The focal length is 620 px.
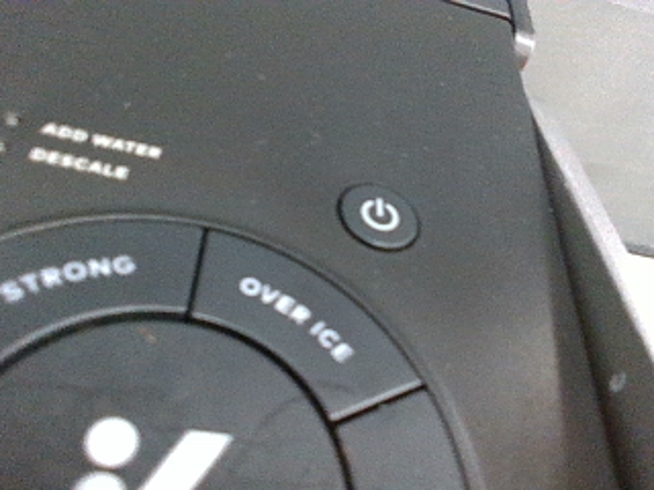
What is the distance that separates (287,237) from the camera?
0.08 meters

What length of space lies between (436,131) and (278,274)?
0.04 m

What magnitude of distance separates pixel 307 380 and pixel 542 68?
43.8 centimetres

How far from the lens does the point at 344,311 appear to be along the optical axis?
77mm

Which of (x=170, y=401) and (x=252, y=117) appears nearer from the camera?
(x=170, y=401)

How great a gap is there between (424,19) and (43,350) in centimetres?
9.5

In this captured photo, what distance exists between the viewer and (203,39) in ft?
0.33

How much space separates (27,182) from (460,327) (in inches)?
2.25

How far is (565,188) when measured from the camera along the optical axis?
0.10 m

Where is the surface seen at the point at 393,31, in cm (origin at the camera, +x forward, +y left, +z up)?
(11.9, -1.1, 4.0)

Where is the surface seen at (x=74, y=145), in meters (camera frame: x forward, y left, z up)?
(0.082, 0.034, 0.013)

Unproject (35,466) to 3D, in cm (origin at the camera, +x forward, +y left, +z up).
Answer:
(5.8, 2.8, -2.0)

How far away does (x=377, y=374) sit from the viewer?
0.07 m

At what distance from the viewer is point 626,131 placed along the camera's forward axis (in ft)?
1.64

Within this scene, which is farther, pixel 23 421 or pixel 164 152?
pixel 164 152

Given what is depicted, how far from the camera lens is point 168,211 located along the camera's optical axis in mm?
80

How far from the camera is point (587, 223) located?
0.09 m

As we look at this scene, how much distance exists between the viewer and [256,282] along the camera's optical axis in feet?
0.25

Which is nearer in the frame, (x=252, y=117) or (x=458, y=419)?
(x=458, y=419)

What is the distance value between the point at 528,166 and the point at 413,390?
51mm

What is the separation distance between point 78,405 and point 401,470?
0.03 m
